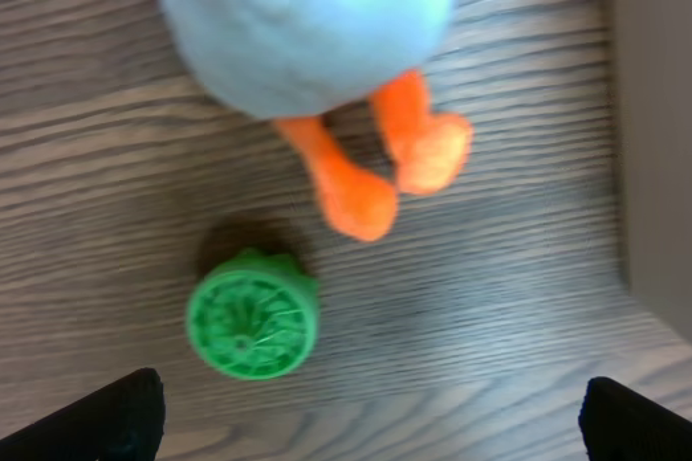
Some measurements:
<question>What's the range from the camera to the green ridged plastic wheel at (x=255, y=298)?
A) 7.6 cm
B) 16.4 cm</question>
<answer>B) 16.4 cm</answer>
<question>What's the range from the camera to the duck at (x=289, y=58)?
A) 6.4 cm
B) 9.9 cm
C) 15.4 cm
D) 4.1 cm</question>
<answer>B) 9.9 cm</answer>
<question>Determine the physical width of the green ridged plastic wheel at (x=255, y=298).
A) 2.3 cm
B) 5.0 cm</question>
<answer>B) 5.0 cm</answer>
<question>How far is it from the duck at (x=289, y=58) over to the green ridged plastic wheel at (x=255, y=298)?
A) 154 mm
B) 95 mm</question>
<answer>B) 95 mm</answer>
